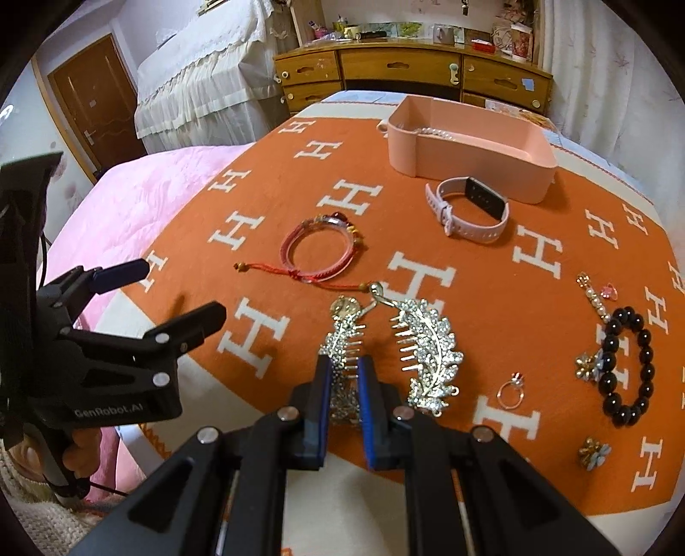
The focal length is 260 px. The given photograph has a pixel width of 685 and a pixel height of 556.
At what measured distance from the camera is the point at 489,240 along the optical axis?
0.582 ft

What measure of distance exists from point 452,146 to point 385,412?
0.710ft

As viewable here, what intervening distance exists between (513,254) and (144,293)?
1.133 ft

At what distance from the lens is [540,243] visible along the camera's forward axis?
172mm

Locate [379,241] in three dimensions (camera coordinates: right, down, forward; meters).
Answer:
(0.027, -0.041, 0.197)

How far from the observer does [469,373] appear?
0.136 metres

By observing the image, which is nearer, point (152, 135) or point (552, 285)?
point (552, 285)

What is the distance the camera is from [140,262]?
170mm

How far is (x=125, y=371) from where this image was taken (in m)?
0.073

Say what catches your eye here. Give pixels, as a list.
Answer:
- door (99,99)

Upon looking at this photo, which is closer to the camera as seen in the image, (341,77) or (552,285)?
(552,285)

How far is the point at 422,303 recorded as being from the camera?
0.125 m

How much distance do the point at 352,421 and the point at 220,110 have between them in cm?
160.6

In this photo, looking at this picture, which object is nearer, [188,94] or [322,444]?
[322,444]

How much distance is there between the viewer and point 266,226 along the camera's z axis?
228 millimetres

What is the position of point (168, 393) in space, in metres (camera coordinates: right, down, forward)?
(-0.065, 0.037, 0.077)

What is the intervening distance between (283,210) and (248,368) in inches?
5.87

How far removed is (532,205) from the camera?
0.641 feet
